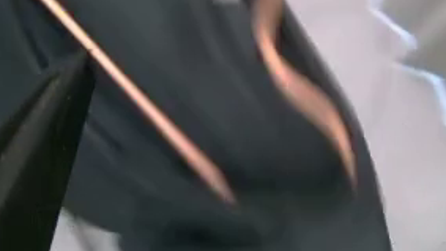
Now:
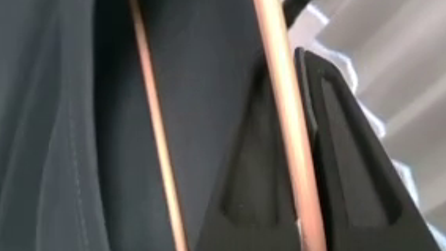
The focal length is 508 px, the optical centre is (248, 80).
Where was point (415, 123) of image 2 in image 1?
[445, 31]
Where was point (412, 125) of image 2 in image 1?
[442, 33]
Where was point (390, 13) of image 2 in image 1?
out of view
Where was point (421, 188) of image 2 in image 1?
out of view
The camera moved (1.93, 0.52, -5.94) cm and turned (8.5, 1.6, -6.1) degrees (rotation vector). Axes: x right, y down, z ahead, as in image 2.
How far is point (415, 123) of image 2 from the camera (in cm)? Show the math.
Match in image 1: (445, 31)
Lens distortion: small
Corrected for the turn = (445, 31) rotated by (-8.5, -1.6, 6.1) degrees = (429, 127)
Parallax in x = 429 - 415 = 14 px
Pixels from centre = 429 - 248 = 181 px
Depth = (focal length * move right - pixels from centre * move ahead) / parallax = (508 * 1.93 - 181 * (-5.94)) / 14 = (980.44 - (-1075.14)) / 14 = 2055.58 / 14 = 146.8 cm
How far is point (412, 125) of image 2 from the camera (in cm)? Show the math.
Match in image 1: (442, 33)
Lens distortion: small
Corrected for the turn = (442, 33) rotated by (-8.5, -1.6, 6.1) degrees = (426, 128)
Parallax in x = 426 - 412 = 14 px
Pixels from centre = 426 - 248 = 178 px
Depth = (focal length * move right - pixels from centre * move ahead) / parallax = (508 * 1.93 - 178 * (-5.94)) / 14 = (980.44 - (-1057.32)) / 14 = 2037.76 / 14 = 145.6 cm
